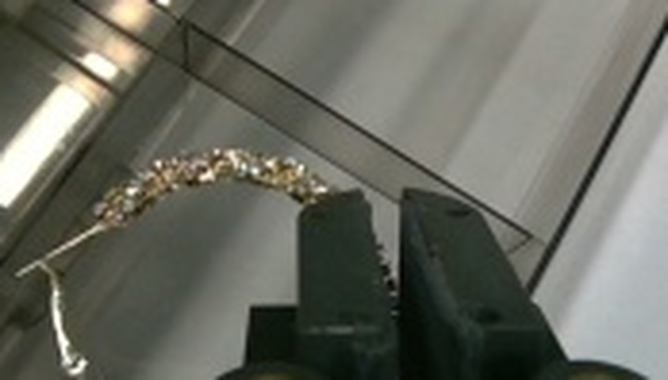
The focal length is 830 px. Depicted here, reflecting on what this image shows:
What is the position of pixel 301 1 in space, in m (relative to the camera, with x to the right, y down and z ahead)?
(-0.008, -0.044, 0.196)

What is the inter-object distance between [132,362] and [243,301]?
2.5cm

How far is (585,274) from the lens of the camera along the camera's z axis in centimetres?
17.6

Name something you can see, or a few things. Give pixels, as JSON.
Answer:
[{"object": "gold hoop earring", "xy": [136, 251]}]

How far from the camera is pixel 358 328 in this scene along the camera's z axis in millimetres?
79

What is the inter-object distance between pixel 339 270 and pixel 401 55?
11.2cm

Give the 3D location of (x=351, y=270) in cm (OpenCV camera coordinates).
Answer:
(0.2, 0.9, 8.9)

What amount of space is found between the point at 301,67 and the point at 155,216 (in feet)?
0.156

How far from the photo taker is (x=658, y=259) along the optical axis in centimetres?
17.8

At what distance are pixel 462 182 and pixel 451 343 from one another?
0.105 meters

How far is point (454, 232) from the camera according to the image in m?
0.096

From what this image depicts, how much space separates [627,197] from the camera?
7.22 inches

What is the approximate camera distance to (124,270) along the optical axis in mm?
170

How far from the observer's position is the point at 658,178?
0.185m

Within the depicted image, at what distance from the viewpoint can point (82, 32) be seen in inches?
7.42
